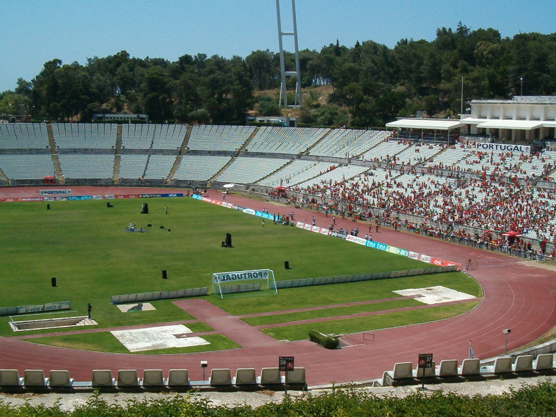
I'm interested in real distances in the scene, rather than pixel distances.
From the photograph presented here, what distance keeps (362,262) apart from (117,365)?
2720 cm

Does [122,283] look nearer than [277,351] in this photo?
No

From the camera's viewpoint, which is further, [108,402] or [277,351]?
[277,351]

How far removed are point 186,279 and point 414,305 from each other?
15.8 m

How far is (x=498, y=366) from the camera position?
2779 centimetres

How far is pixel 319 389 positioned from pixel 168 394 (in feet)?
19.3

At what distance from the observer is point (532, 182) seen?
70167 millimetres

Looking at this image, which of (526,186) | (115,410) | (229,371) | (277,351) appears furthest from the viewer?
(526,186)

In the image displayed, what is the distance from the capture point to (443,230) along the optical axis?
6543 cm

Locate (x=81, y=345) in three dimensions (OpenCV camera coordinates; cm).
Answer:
(-994, 693, 3430)

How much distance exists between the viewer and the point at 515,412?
20941mm

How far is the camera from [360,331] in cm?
3783

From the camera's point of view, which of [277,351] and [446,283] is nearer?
[277,351]

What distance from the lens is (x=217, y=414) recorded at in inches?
819

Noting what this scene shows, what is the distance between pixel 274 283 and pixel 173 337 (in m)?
11.6

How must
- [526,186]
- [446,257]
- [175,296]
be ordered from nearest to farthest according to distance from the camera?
[175,296], [446,257], [526,186]

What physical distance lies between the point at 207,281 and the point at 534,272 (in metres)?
24.7

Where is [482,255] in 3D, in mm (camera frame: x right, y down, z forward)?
(17254, 3999, 57850)

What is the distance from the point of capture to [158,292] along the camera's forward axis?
141 feet

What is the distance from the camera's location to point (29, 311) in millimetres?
39406

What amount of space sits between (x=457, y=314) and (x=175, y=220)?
1507 inches

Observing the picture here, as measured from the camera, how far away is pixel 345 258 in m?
56.0

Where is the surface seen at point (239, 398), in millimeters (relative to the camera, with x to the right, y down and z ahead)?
(-1399, 6909, 24767)
